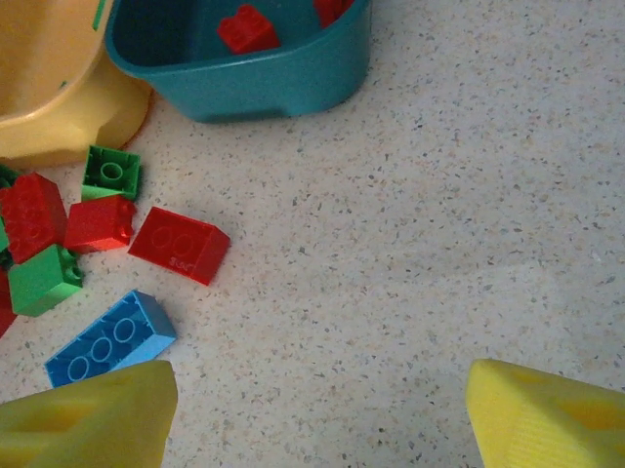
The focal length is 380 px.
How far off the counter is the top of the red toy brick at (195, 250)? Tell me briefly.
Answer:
It reaches 0.024 m.
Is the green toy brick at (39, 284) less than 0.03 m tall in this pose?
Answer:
Yep.
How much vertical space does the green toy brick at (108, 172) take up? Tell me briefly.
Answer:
I'd say 0.027 m.
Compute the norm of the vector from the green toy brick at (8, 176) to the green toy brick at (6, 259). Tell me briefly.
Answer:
About 0.068 m, straight-line.
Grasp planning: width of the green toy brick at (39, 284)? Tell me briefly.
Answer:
Best guess: 0.044 m.
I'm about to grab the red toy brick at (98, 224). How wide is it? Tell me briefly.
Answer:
Probably around 0.041 m.
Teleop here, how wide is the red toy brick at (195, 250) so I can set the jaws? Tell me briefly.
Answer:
Close to 0.030 m.
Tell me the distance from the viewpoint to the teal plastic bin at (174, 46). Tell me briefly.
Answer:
0.281 m.
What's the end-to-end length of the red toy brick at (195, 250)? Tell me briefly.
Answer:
0.052 m.
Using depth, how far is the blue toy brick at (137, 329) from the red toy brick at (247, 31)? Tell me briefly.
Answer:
Around 0.207 m.
